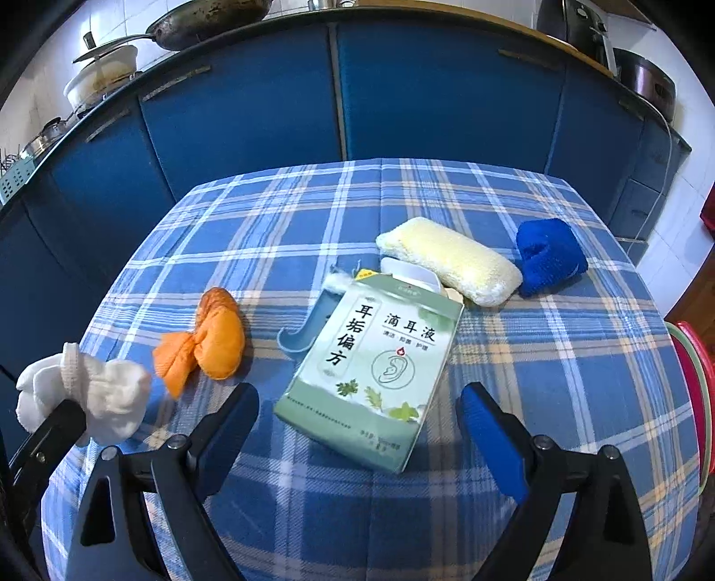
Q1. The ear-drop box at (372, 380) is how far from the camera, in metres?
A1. approximately 0.106 metres

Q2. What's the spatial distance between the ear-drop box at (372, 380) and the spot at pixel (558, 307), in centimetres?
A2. approximately 14.2 centimetres

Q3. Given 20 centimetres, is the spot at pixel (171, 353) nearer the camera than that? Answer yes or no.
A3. yes

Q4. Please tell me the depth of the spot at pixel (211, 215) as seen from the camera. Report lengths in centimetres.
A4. approximately 25.7 centimetres

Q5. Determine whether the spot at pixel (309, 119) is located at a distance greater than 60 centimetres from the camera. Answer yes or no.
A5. no

